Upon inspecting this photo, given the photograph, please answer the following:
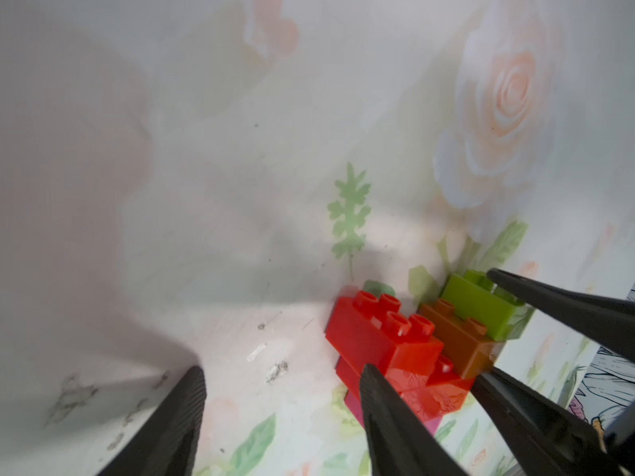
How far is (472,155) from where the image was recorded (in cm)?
14.5

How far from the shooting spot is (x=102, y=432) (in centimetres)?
7.9

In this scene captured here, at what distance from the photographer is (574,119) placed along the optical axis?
0.20 metres

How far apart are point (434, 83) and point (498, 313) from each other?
4.37 inches

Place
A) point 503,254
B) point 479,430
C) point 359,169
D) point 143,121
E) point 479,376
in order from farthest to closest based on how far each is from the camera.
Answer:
point 479,430
point 503,254
point 479,376
point 359,169
point 143,121

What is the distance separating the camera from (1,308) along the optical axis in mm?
56

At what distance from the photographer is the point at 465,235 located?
0.545ft

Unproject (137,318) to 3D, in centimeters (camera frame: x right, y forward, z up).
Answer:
(-5.5, 7.5, -2.3)

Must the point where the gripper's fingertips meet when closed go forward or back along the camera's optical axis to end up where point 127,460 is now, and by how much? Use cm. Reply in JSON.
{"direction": "back", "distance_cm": 4.2}

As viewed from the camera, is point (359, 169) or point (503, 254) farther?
point (503, 254)

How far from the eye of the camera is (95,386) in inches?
2.91

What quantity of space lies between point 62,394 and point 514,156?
0.23 m

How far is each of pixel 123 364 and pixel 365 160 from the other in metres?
0.11

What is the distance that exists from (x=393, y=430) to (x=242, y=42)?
0.11m

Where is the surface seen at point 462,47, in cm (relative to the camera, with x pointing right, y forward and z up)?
(5.9, 11.7, 7.4)

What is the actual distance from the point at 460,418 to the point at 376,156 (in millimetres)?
259

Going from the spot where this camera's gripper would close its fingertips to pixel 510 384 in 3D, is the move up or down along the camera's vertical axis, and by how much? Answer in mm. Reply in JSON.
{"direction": "down", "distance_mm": 23}

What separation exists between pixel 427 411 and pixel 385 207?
0.09m

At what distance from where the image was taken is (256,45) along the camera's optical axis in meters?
0.07

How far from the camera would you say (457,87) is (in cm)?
12.2

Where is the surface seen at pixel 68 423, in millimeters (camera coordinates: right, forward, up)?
(-75, 72, -52)

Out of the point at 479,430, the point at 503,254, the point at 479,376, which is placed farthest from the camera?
the point at 479,430

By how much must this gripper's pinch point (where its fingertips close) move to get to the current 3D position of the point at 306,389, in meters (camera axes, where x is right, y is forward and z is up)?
(0.006, 0.034, -0.020)

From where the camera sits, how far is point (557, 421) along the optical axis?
14.5 cm

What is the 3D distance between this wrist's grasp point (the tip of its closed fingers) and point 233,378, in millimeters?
22

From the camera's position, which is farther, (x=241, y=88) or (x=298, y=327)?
(x=298, y=327)

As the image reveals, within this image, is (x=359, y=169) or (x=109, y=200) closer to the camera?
(x=109, y=200)
